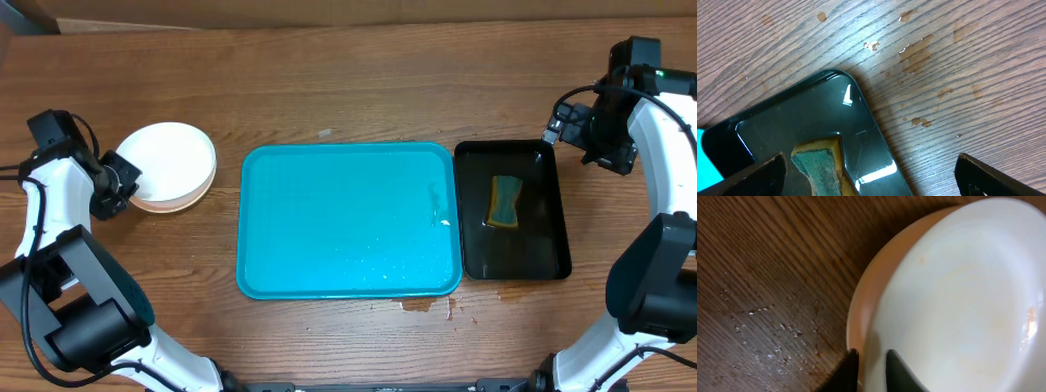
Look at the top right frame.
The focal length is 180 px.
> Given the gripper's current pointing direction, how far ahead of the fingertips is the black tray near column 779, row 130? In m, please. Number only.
0.112
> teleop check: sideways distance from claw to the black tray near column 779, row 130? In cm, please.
left by 11.5
